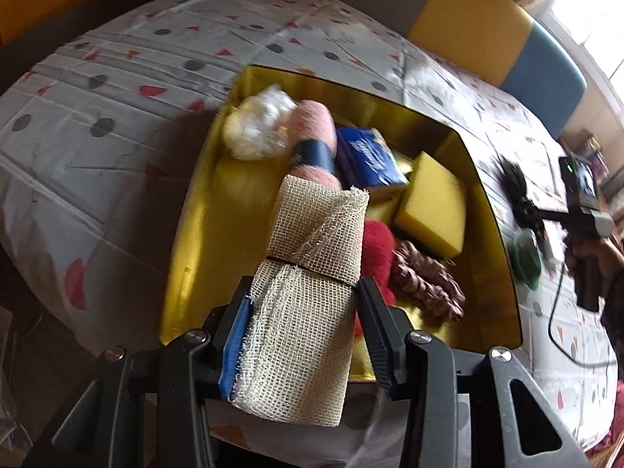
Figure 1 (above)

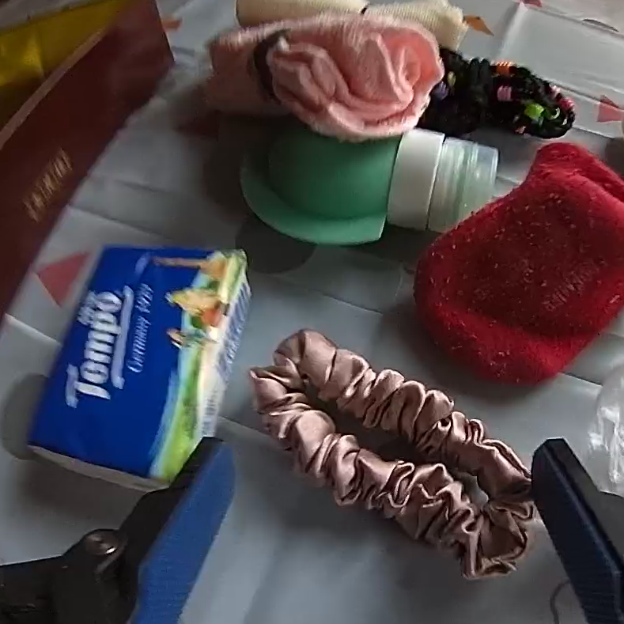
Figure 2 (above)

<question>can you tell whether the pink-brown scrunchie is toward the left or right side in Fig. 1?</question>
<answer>right</answer>
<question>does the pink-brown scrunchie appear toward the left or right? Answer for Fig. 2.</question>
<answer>right</answer>
